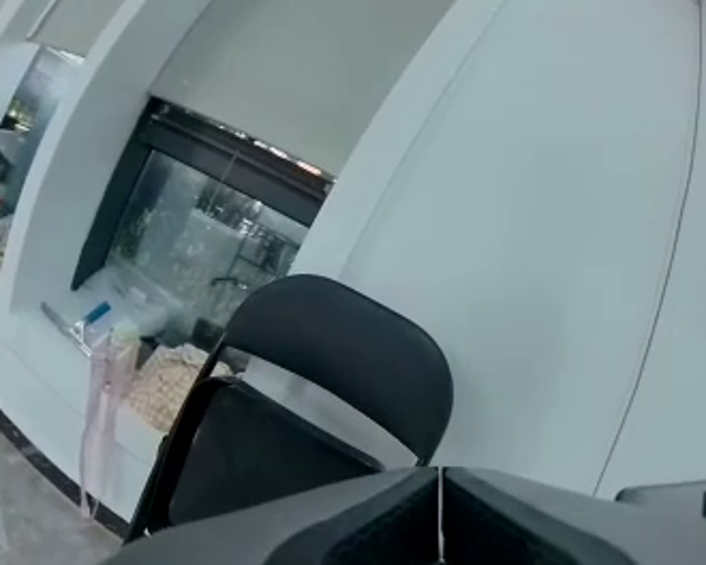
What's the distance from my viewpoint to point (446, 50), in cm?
63
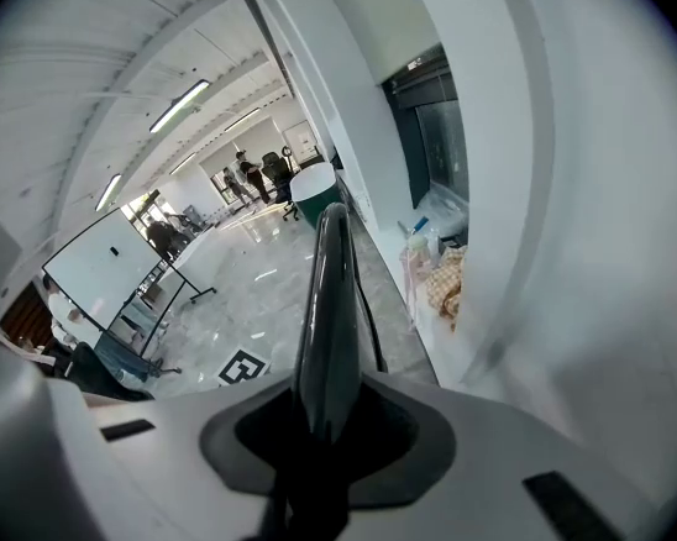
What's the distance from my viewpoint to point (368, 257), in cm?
171
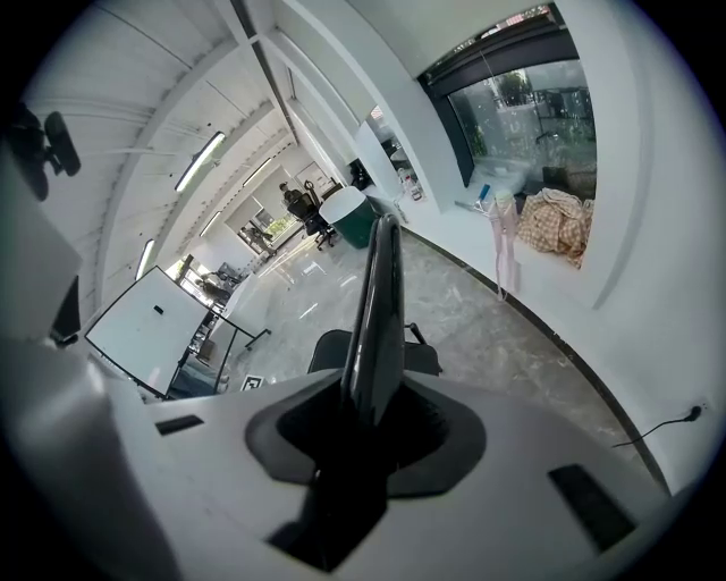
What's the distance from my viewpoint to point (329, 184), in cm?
380
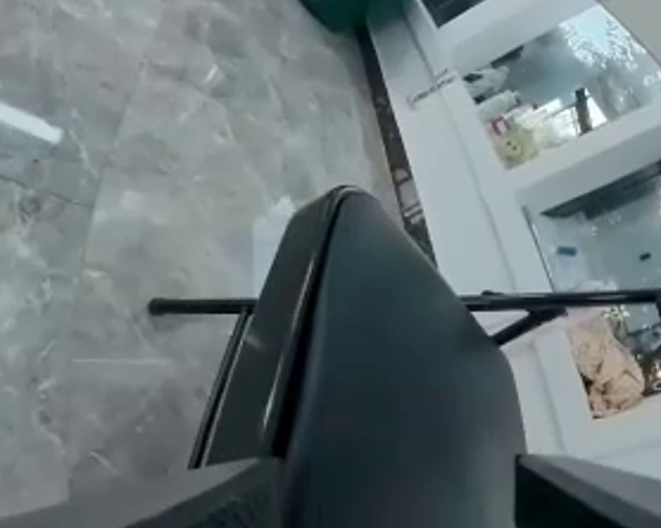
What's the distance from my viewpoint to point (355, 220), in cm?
26
